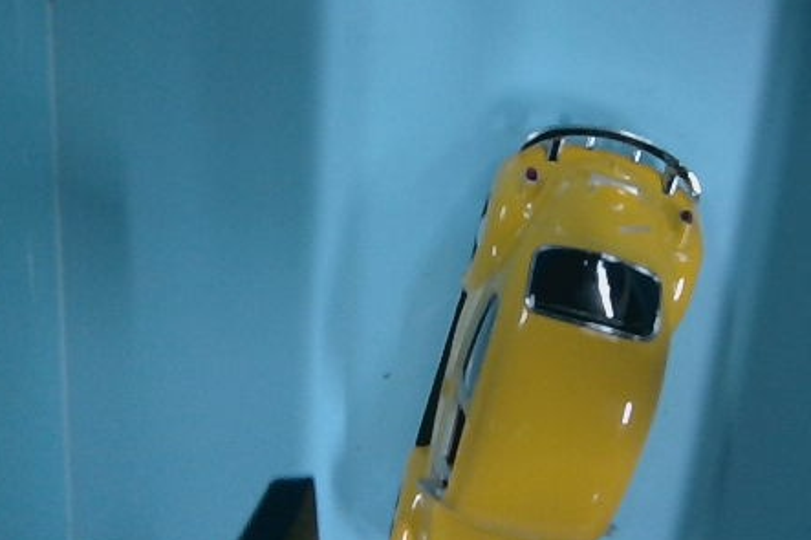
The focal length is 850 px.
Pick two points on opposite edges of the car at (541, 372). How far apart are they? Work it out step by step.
Real span ≈ 4.9 cm
Opposite edges: (445, 342), (653, 407)
Apparent span = √((653 − 445)² + (407 − 342)²) = 218 px
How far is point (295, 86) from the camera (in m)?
0.191
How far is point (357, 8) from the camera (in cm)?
18.7
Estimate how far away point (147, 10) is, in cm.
18.4
